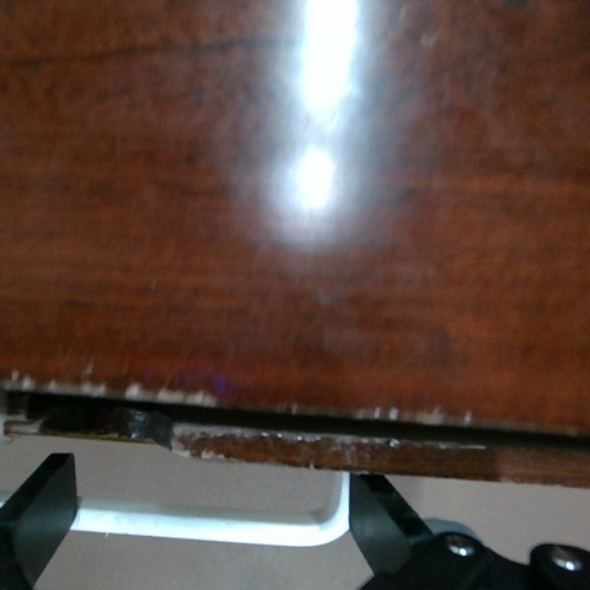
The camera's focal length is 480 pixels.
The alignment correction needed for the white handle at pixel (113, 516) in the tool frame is 2.2 inches to the left and 2.0 inches down.
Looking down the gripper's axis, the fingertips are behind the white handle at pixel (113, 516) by 2.6 inches.
